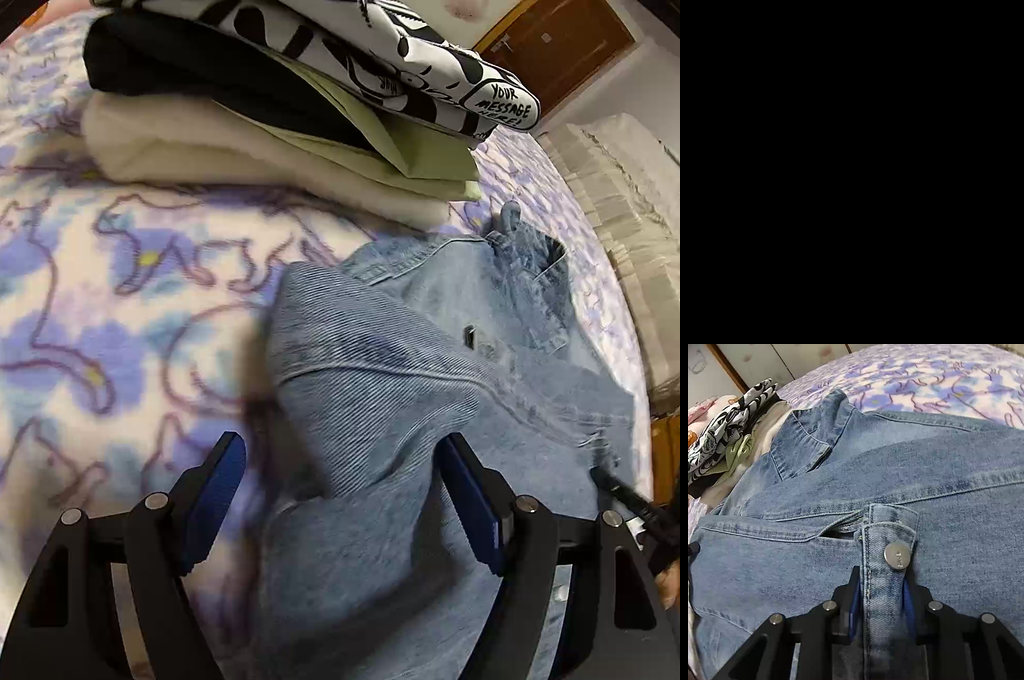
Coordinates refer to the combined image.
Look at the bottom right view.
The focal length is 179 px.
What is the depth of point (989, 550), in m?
0.101
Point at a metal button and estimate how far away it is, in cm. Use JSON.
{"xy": [897, 555], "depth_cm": 10.8}
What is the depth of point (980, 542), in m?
0.105
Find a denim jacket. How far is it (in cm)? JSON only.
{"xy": [967, 505], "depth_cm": 12.0}
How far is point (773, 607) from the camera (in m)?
0.125
